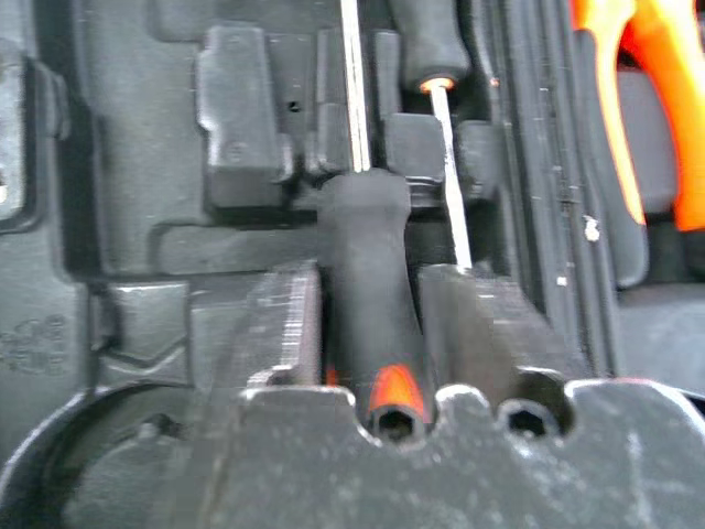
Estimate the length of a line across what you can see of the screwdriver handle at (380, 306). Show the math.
Physical size ~ 1.8 cm
Edges: (330, 313), (413, 302)
Size in the image = sqrt((413 - 330)**2 + (313 - 302)**2) = 84 px
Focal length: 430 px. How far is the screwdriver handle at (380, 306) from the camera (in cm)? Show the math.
Distance from the camera = focal length * physical size / size in the image = 430 * 1.8 / 84 = 9.2 cm
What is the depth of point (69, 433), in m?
0.102
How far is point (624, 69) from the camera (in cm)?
13.8
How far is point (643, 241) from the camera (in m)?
0.125
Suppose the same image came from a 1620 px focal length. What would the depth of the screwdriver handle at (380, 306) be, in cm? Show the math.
Distance from the camera = focal length * physical size / size in the image = 1620 * 1.8 / 84 = 34.7 cm
